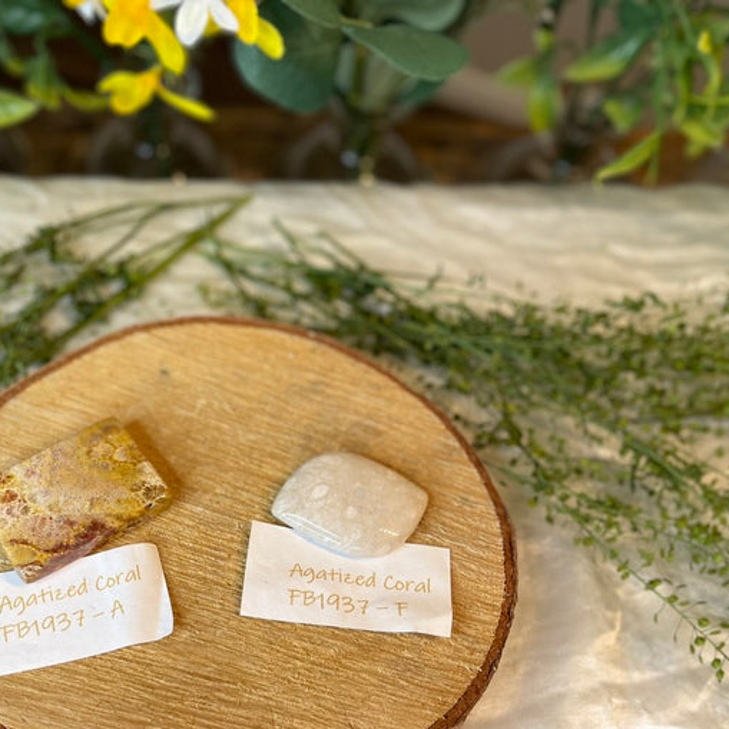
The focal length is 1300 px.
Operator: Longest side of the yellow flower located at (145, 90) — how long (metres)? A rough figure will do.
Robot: Roughly 0.04 m.
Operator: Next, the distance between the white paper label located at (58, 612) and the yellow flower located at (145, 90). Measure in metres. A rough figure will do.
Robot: Roughly 0.17 m.
